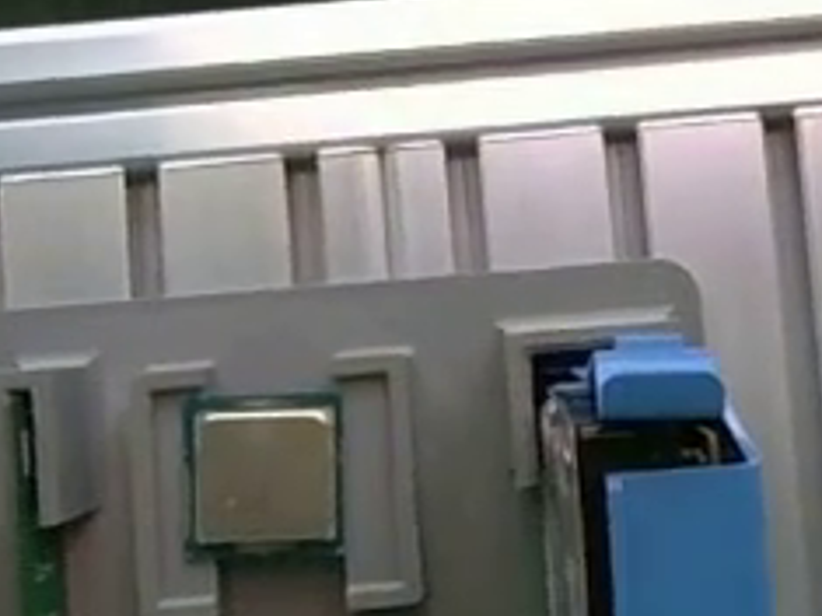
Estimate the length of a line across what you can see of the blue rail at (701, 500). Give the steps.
Physical size ≈ 2.1 cm
Edges: (608, 510), (761, 494)
Apparent size = sqrt((761 - 608)^2 + (510 - 494)^2) = 154 px
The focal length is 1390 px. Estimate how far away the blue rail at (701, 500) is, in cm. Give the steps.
Distance from the camera = focal length * physical size / apparent size = 1390 * 2.1 / 154 = 19.0 cm
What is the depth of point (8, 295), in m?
0.334
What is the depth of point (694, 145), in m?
0.343
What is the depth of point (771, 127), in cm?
34.9
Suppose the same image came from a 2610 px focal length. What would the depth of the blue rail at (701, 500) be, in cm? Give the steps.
Distance from the camera = focal length * physical size / apparent size = 2610 * 2.1 / 154 = 35.6 cm
